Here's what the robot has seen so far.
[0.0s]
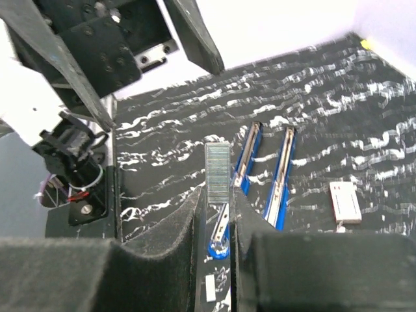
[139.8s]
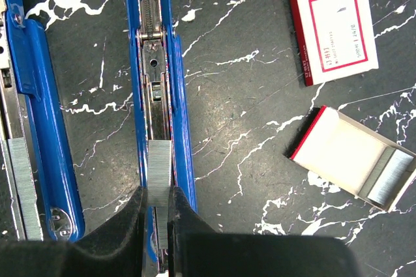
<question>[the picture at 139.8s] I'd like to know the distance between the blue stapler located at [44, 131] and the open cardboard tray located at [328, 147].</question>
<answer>18.0 centimeters</answer>
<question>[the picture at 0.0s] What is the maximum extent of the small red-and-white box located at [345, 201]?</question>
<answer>7.4 centimeters</answer>
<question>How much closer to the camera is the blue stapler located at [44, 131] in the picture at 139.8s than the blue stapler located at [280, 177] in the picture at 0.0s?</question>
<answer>31.0 centimeters</answer>
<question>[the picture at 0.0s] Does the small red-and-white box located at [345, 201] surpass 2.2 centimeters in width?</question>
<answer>yes</answer>
